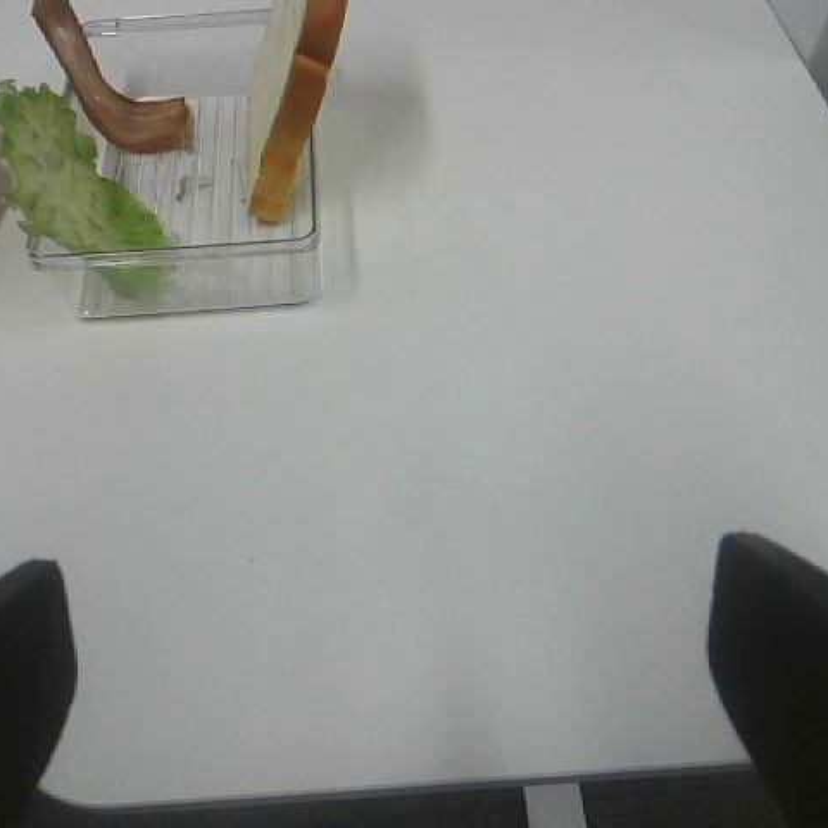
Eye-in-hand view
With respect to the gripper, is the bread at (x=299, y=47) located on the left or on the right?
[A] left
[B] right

[A]

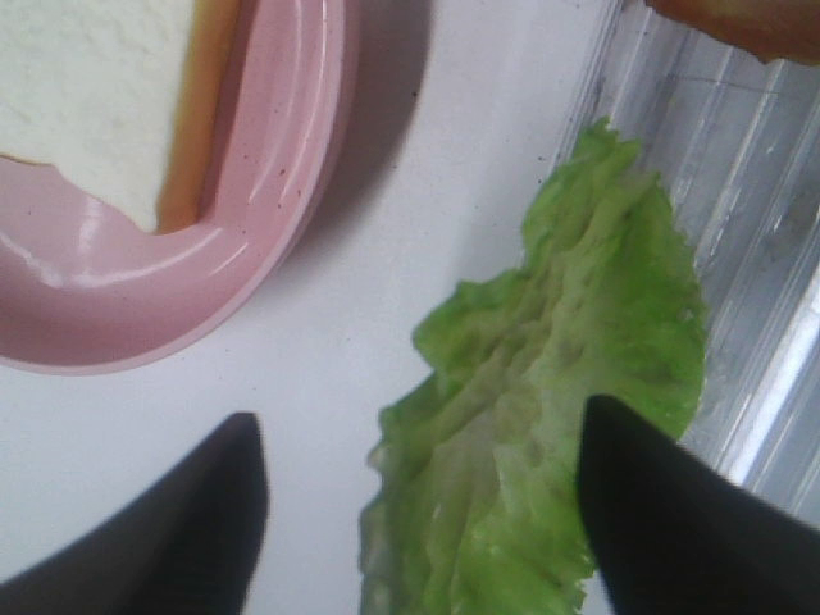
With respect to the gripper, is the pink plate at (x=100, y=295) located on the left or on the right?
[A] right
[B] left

[B]

